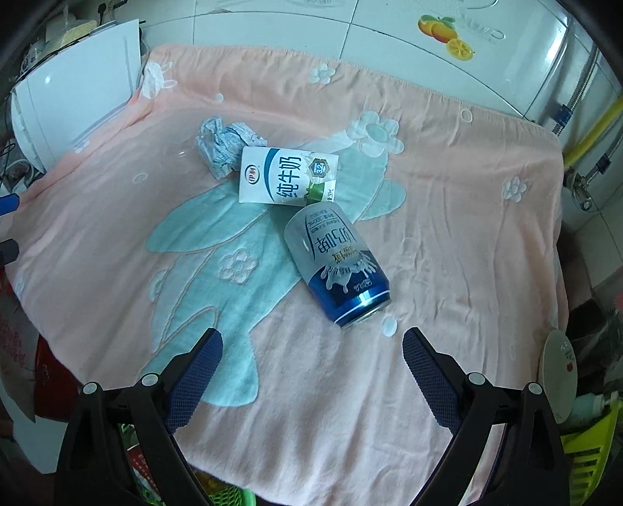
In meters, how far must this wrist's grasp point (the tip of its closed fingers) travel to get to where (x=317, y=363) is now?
0.092

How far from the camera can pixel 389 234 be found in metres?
0.300

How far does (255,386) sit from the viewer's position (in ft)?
0.601

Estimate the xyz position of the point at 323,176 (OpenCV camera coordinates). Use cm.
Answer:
(1.4, -9.7, 25.2)

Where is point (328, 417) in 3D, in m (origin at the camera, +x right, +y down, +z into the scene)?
(0.015, 0.132, 0.176)

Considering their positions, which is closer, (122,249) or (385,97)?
(122,249)

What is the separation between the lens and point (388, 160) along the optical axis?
0.378 metres

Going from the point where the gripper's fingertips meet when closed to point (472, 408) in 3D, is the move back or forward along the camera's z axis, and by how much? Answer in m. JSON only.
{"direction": "back", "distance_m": 0.078}

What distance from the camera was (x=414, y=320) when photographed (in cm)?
24.4

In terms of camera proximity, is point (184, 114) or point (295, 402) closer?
point (295, 402)

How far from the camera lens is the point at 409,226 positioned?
315mm

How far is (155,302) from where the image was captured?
20.0 cm

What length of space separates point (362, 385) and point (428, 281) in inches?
6.06

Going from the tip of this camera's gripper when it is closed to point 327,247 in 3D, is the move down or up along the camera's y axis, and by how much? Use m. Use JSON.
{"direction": "up", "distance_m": 0.051}

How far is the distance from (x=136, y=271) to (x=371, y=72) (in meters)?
0.433

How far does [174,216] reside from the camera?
0.820 feet

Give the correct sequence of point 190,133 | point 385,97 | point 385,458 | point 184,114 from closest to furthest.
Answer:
point 385,458
point 385,97
point 190,133
point 184,114

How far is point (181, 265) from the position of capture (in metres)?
0.225

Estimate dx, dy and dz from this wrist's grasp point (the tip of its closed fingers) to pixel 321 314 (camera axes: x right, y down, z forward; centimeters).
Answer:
(0.9, 1.2, 10.0)

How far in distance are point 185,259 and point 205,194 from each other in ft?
0.312

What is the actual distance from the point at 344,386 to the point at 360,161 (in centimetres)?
33.8

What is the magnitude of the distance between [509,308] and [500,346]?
0.235 ft

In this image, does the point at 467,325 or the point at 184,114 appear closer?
the point at 467,325

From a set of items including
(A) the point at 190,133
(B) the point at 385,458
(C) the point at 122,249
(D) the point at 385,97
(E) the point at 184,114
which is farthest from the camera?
(E) the point at 184,114

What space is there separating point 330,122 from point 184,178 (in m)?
0.254

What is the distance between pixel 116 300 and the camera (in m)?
0.186

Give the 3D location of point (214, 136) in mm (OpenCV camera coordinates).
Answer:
(-112, -149, 233)
